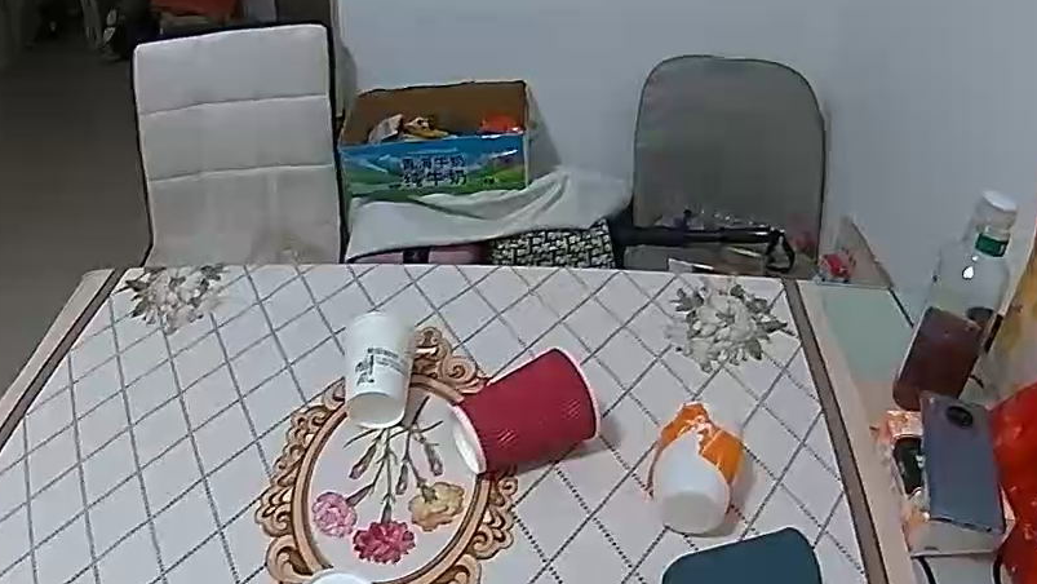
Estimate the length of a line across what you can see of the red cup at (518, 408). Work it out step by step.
Physical size ≈ 8.0 cm
Opposite edges: (501, 378), (547, 460)
Size in the image = √((547 - 501)² + (460 - 378)²) = 94 px
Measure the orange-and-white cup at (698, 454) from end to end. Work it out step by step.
Physical size ≈ 9.7 cm
Opposite edges: (678, 530), (710, 414)
Size in the image = √((710 - 678)² + (530 - 414)²) = 120 px
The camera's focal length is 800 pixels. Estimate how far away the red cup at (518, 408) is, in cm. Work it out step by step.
Distance = focal length · physical size / size in the image = 800 · 8.0 / 94 = 68.1 cm
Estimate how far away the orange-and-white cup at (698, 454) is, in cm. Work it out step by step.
Distance = focal length · physical size / size in the image = 800 · 9.7 / 120 = 64.7 cm
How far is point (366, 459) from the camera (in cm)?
70.1
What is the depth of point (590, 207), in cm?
146.1
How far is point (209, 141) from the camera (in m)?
1.43
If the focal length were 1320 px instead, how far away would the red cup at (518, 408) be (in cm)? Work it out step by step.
Distance = focal length · physical size / size in the image = 1320 · 8.0 / 94 = 112.3 cm
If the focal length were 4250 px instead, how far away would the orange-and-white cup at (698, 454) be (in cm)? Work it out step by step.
Distance = focal length · physical size / size in the image = 4250 · 9.7 / 120 = 343.5 cm
